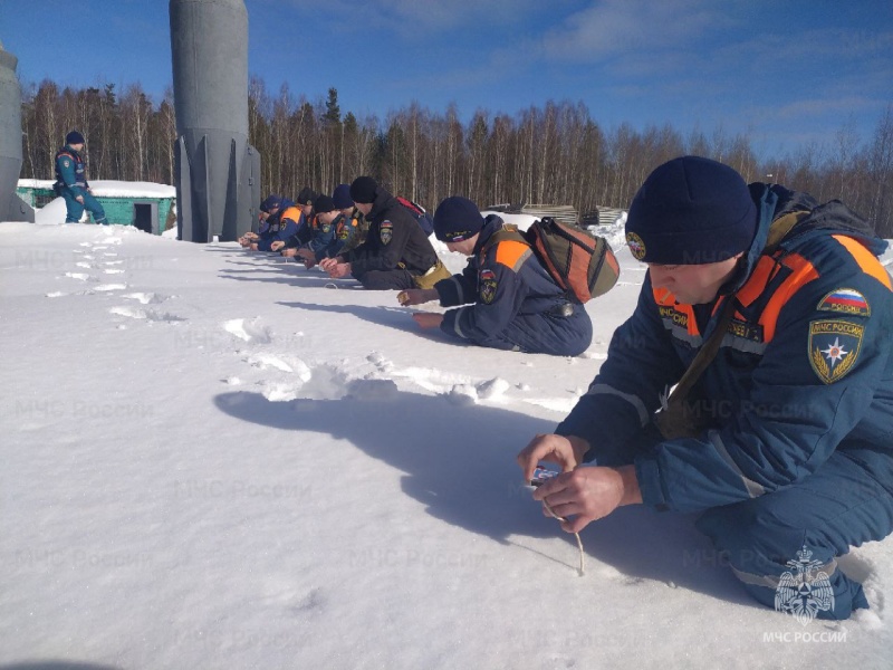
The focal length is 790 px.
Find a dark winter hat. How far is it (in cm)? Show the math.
Location: (691, 213)
Opposite edges: (626, 227), (752, 201)
Size in the image = √((752 − 626)² + (227 − 201)²) = 129 px
Real size ≈ 26.2 cm
Distance from the camera = focal length × real size ÷ size in the image = 790 × 26.2 ÷ 129 = 160.4 cm
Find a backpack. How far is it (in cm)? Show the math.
Location: (568, 257)
Opposite edges: (503, 226), (616, 281)
Size in the image = √((616 − 503)² + (281 − 226)²) = 126 px
Real size ≈ 48.5 cm
Distance from the camera = focal length × real size ÷ size in the image = 790 × 48.5 ÷ 126 = 304.1 cm
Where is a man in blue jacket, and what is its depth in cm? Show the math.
Location: (500, 292)
Opposite edges: (435, 233), (578, 354)
Size in the image = √((578 − 435)² + (354 − 233)²) = 187 px
Real size ≈ 74.3 cm
Distance from the camera = focal length × real size ÷ size in the image = 790 × 74.3 ÷ 187 = 313.9 cm
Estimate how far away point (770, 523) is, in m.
1.563
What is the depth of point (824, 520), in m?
1.565
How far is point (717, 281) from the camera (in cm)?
166.8
